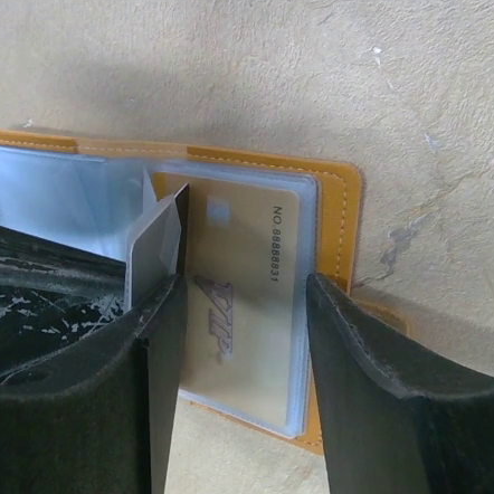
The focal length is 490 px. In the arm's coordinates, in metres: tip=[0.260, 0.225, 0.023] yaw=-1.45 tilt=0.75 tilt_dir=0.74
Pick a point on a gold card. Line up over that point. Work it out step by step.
Gold card: at (243, 215)
Where the gripper would land: (266, 268)
Error right in the picture ~ -0.008 m
Error up in the picture ~ 0.017 m
Picture right, in the arm's axes = (cos(yaw), sin(yaw)) = (cos(-1.45), sin(-1.45)) = (0.121, -0.993)
Picture up, in the arm's axes = (-sin(yaw), cos(yaw)) = (0.993, 0.121)
Move = error right * picture right + error up * picture up = -0.008 * (0.121, -0.993) + 0.017 * (0.993, 0.121) = (0.016, 0.010) m
New position = tip + move = (0.260, 0.225) + (0.016, 0.010) = (0.276, 0.235) m
Length of the move = sqrt(0.016**2 + 0.010**2) = 0.019 m
Lined up before moving (within 0.02 m)? 0.019 < 0.02, so yes
